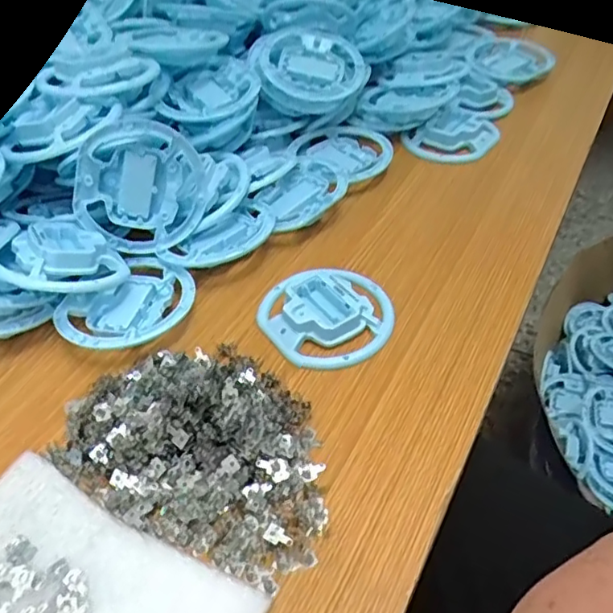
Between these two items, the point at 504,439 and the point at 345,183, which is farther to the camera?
the point at 504,439

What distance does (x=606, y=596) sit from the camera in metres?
0.200

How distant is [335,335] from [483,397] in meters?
0.113

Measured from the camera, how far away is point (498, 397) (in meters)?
1.273

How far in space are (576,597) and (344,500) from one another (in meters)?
0.170

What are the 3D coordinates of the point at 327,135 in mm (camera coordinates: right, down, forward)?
(22, -183, 634)

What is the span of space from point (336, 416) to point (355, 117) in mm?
369

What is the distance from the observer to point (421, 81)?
638mm

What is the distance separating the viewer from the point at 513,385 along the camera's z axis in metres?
1.277

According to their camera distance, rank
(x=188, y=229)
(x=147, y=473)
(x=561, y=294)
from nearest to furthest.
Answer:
(x=147, y=473) < (x=188, y=229) < (x=561, y=294)

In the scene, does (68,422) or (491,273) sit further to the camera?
(491,273)

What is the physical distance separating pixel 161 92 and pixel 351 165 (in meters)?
0.193

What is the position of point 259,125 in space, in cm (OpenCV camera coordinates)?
(-5.0, -19.2, 62.7)

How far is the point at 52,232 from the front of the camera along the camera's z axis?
46.4 centimetres

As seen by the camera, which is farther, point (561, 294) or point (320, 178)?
point (561, 294)

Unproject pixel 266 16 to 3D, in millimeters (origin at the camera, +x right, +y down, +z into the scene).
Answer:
(-44, -322, 659)

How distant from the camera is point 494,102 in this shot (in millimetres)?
640

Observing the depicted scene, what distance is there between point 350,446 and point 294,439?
37 millimetres

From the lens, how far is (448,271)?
49.1 centimetres

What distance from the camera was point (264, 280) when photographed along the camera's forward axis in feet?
1.682

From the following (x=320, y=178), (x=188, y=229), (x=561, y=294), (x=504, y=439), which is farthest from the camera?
(x=504, y=439)

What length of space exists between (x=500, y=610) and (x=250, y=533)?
0.200 m

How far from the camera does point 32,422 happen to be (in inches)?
15.88
